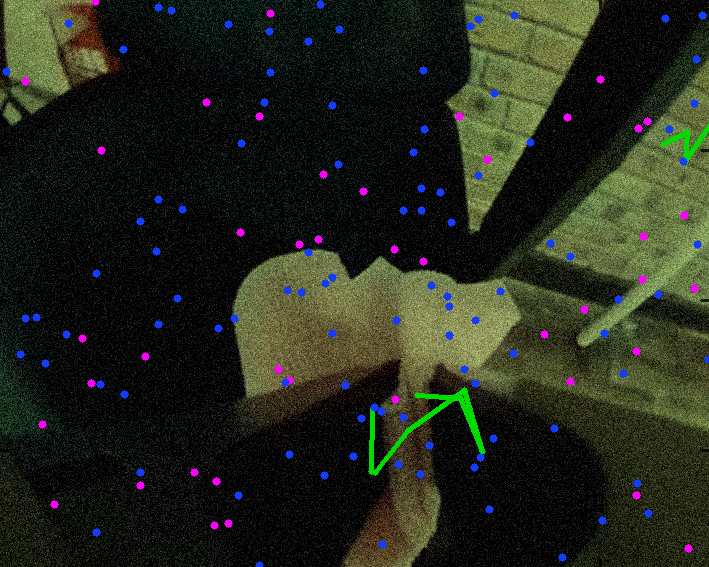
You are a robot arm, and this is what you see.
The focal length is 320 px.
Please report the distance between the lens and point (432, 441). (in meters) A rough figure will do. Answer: 0.11
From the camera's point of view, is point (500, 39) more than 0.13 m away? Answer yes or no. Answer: Yes
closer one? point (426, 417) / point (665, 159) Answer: point (426, 417)
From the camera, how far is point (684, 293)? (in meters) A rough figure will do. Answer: 0.54
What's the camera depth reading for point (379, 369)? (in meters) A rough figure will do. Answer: 0.11
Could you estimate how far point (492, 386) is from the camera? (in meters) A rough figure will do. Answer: 0.09
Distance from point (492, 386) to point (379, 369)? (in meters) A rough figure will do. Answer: 0.04
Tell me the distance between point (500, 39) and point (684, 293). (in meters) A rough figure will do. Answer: 0.74
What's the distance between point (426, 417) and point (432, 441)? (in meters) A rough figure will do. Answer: 0.01
